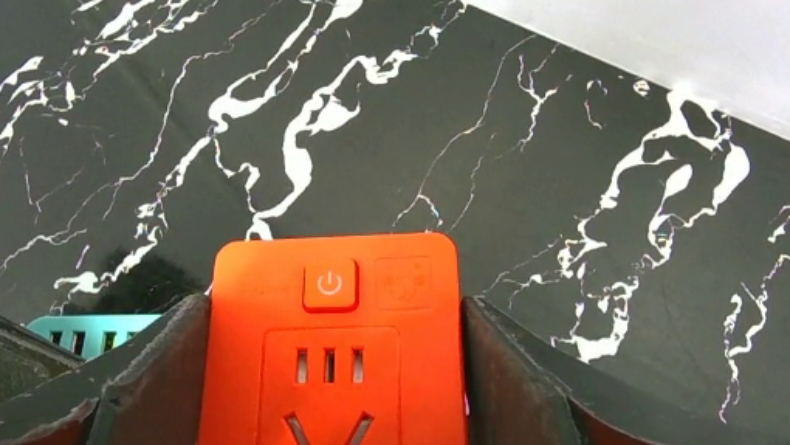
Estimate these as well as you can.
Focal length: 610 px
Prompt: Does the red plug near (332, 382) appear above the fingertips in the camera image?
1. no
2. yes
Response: 1

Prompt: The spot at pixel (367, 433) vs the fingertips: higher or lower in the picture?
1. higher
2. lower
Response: 2

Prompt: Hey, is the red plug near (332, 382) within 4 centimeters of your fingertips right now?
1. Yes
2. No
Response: 1

